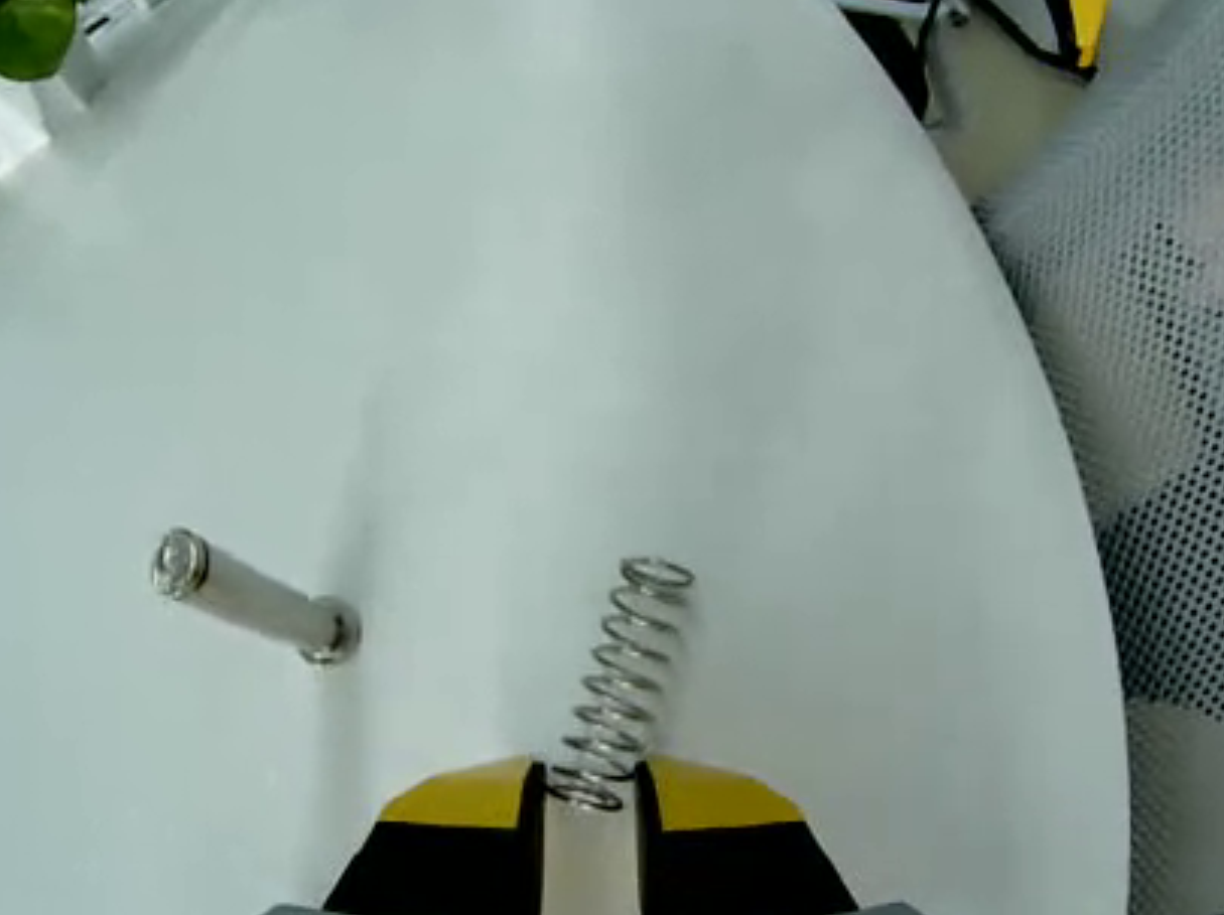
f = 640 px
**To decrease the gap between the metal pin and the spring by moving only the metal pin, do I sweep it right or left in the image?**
Right

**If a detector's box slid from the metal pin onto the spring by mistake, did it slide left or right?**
Right

